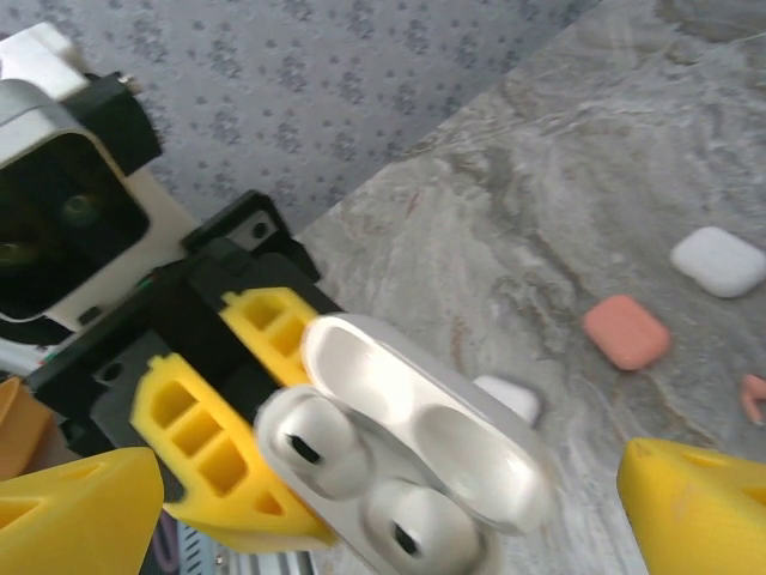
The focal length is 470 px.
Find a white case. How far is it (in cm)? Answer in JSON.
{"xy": [718, 262], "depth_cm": 34.5}
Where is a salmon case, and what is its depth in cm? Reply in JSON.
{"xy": [625, 332], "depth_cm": 35.0}
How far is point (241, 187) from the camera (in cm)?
69.1
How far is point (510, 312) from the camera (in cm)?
43.5
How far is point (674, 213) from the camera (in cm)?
40.8
